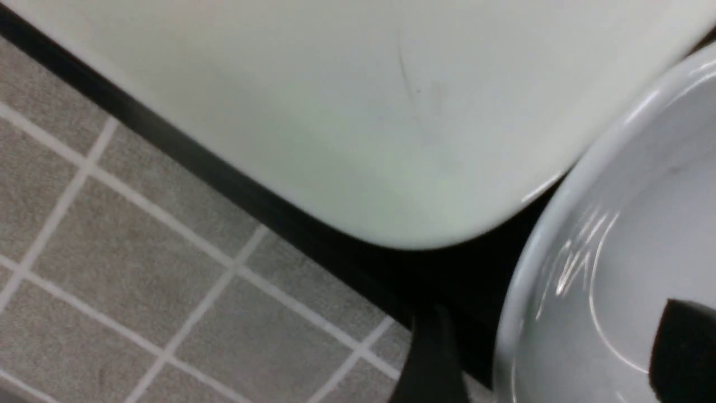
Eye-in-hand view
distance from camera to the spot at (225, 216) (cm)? 15 cm
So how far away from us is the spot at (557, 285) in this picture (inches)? 6 in
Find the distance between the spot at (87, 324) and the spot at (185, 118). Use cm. 8 cm
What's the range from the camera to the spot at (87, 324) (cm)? 16 cm
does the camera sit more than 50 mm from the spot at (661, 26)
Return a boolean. True
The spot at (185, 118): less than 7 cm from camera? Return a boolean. False
